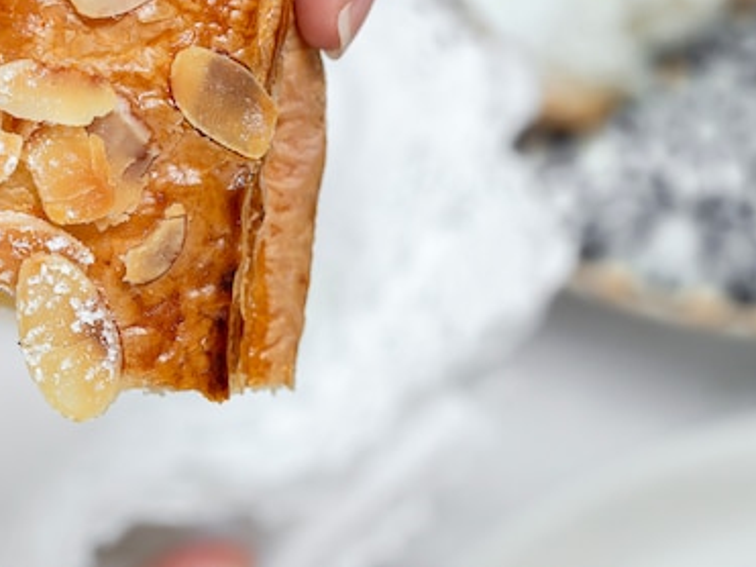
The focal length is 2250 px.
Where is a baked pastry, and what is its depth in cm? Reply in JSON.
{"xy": [45, 145], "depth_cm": 22.9}
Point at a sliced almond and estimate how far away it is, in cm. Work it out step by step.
Pixel: (68, 337)
Opposite edges: (41, 255), (94, 415)
Size in pixels = √((94 − 41)² + (415 − 255)²) = 169 px
Real size ≈ 1.7 cm
Distance from the camera = focal length × real size / size in pixels = 2250 × 1.7 / 169 = 22.6 cm
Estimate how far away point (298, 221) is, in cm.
25.2
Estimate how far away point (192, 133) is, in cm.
23.3
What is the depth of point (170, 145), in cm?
23.3
